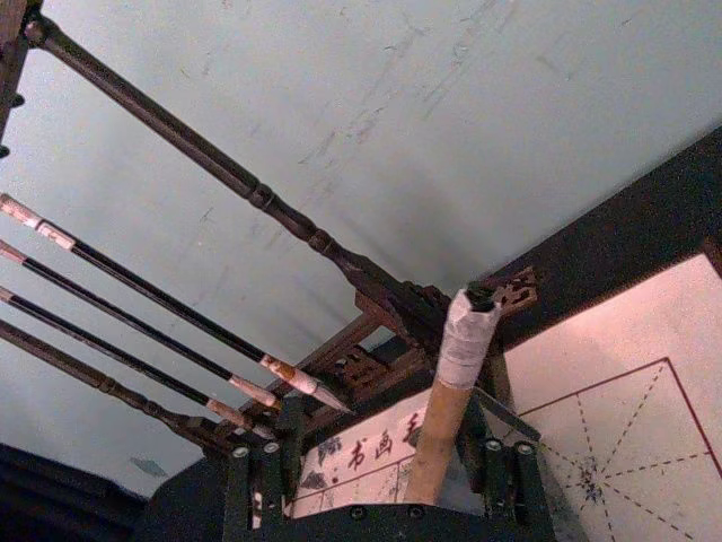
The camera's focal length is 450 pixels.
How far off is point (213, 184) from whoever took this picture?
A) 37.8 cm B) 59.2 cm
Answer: A) 37.8 cm
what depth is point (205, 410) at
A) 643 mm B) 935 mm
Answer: A) 643 mm
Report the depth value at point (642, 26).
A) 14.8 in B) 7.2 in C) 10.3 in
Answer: C) 10.3 in
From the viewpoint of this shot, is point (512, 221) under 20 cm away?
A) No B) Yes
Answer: A) No
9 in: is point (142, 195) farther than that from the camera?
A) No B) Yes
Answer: B) Yes
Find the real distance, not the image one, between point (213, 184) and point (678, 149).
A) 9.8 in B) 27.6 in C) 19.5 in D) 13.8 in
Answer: D) 13.8 in
